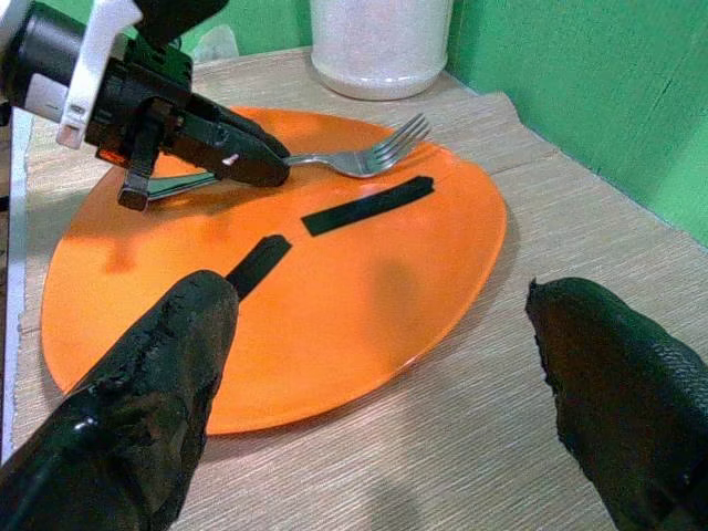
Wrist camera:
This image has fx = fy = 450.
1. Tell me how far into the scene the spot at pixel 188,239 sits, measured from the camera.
24.4cm.
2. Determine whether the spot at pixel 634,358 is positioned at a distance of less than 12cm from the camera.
Yep.
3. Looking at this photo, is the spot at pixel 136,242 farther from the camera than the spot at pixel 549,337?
Yep.
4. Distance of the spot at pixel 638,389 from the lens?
6.7cm.
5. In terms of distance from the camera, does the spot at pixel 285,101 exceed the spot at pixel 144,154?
Yep.
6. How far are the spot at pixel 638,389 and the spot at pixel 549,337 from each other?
2.6cm.
